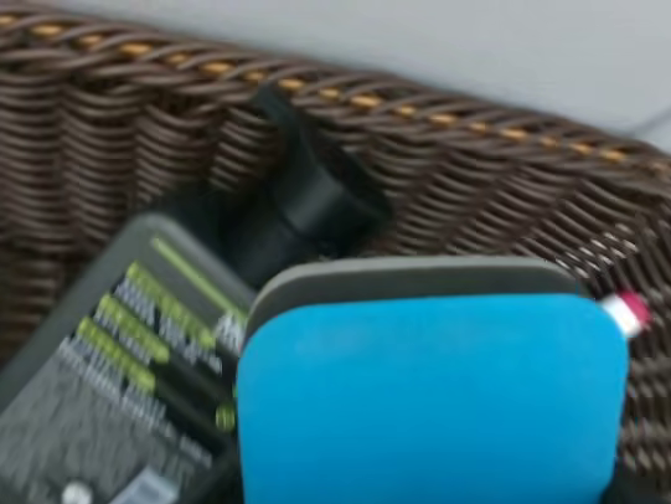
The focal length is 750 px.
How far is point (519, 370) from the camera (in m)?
0.100
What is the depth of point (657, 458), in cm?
26.2
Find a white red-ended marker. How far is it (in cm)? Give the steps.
Position in the image: (626, 314)
Edge pixels: (615, 293), (643, 330)
Size in pixels = √((643 − 615)² + (330 − 293)²) = 46 px
True size ≈ 1.6 cm
Distance from the camera = focal length × true size ÷ size in pixels = 750 × 1.6 ÷ 46 = 26.1 cm
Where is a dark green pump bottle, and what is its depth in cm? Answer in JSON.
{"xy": [118, 399], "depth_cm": 18.5}
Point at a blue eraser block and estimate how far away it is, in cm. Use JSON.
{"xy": [428, 433], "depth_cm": 10.2}
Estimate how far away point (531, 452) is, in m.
0.105
